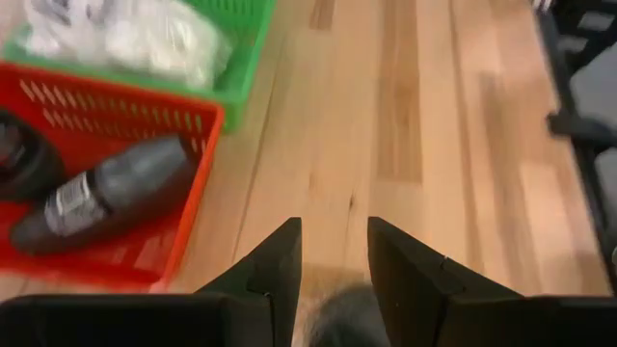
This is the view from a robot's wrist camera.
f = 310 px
> With the camera turning leftward, would whatever is at the centre of the current view leave the shot later or earlier than the red basket near (93,116)?
Earlier
> Turning the photo upside down by flipping it top to bottom, on which side would the red basket near (93,116) appear, right or left?
Left
